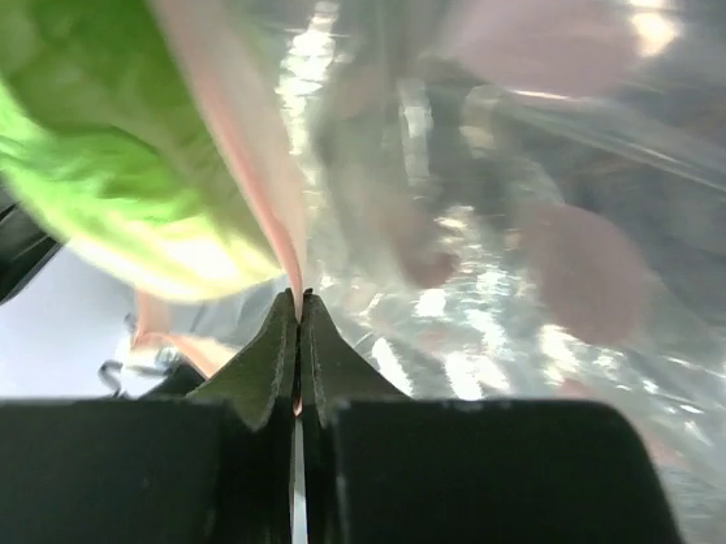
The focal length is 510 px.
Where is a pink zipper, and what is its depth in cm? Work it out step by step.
Location: (232, 89)
Opposite edges: (205, 120), (270, 89)
Span in pixels = √((270 − 205)² + (120 − 89)²) = 72 px
True span ≈ 2.4 cm
Depth = focal length × true span / span in pixels = 510 × 2.4 / 72 = 17.0 cm
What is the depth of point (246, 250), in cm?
17.1
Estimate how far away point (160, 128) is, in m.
0.163
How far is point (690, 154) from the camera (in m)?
0.094
